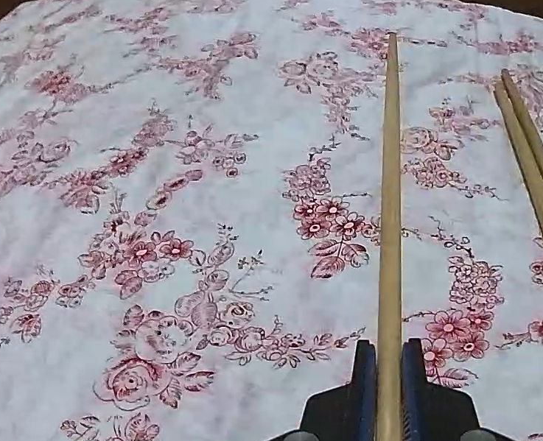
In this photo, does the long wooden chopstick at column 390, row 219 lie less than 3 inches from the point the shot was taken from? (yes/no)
No.
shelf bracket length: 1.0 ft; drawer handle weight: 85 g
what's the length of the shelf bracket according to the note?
1.0 ft
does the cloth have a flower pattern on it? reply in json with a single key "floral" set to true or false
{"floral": true}
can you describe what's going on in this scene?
a dark gripper reaches in from the bottom edge, with a slim wooden stick between its jaws. more wooden sticks lie off to the right, and the surface is covered with a pale cloth printed with pinkish-red flowers.
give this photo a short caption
wooden sticks on a floral cloth
